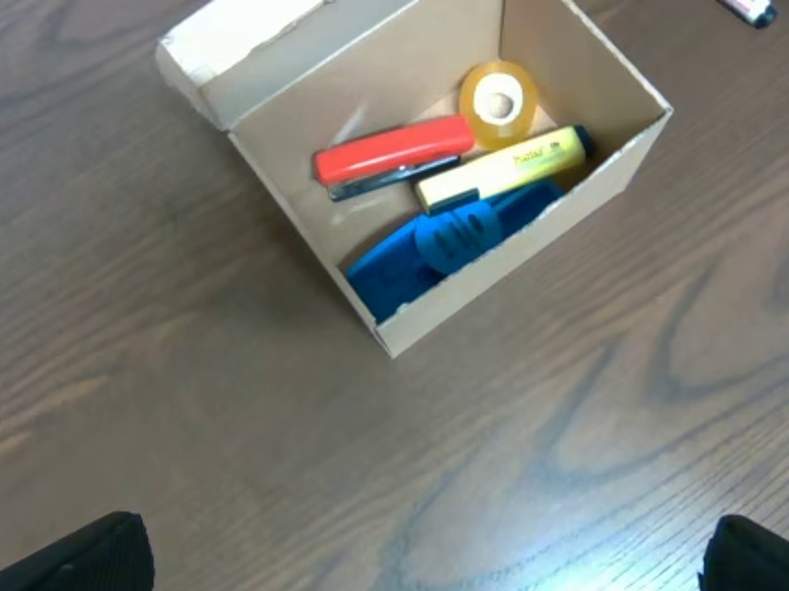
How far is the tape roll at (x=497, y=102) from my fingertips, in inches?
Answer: Around 14.3 inches to the tape roll at (x=497, y=102).
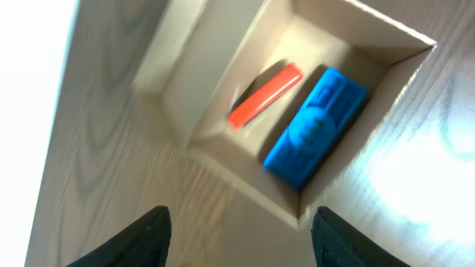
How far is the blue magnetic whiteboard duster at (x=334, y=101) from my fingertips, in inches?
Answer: Around 8.8 inches to the blue magnetic whiteboard duster at (x=334, y=101).
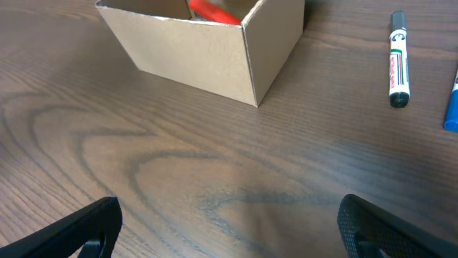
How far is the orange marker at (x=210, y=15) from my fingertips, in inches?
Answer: Around 11.2 inches to the orange marker at (x=210, y=15).
